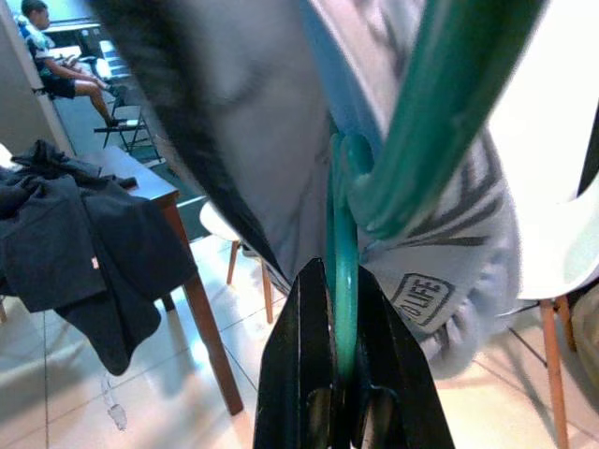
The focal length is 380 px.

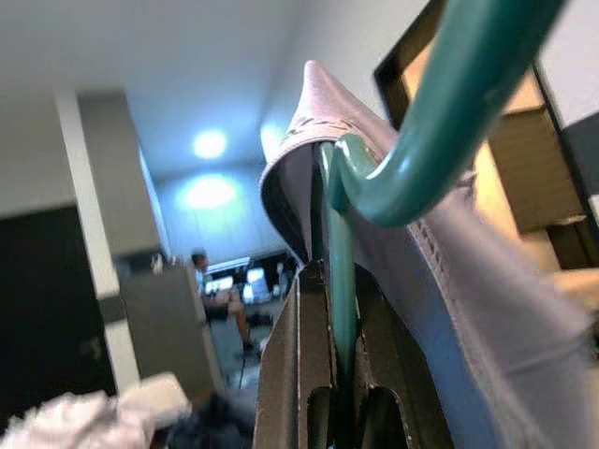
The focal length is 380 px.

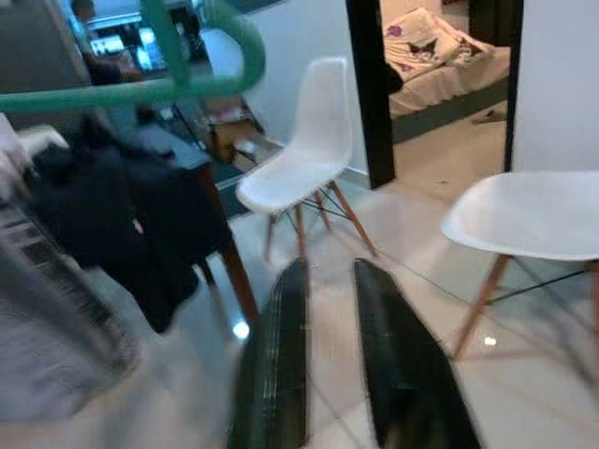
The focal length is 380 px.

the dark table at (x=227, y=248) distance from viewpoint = 92.0 centimeters.
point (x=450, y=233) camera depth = 83.3 centimeters.
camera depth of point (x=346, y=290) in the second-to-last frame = 7.3 centimeters.
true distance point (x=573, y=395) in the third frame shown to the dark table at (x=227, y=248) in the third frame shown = 85.3 centimeters.
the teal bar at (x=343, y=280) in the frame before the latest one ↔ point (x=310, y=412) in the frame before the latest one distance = 2.4 centimeters.
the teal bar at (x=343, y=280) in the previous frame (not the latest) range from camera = 7.4 centimeters.
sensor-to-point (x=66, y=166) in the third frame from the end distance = 79.3 centimeters.
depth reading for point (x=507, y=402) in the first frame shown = 94.4 centimeters.
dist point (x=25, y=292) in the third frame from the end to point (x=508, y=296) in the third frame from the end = 76.4 centimeters.
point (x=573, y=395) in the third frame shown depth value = 83.7 centimeters.
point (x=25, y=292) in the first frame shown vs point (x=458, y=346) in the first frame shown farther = Point (x=25, y=292) in the first frame shown.
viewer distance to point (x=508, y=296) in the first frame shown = 12.3 centimeters.
